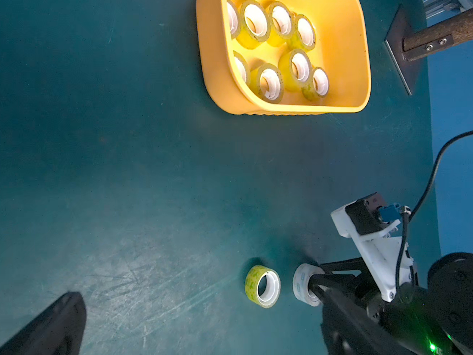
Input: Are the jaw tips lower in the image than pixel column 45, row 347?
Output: no
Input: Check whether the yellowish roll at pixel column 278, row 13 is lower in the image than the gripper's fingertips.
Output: no
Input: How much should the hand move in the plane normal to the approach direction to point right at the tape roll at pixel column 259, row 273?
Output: right by 0.062 m, down by 0.146 m
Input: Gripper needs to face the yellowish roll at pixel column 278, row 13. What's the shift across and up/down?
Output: right by 0.095 m, up by 0.097 m
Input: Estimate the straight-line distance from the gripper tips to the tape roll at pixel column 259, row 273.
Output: approx. 0.201 m
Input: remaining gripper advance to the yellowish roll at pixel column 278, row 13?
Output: approx. 0.285 m
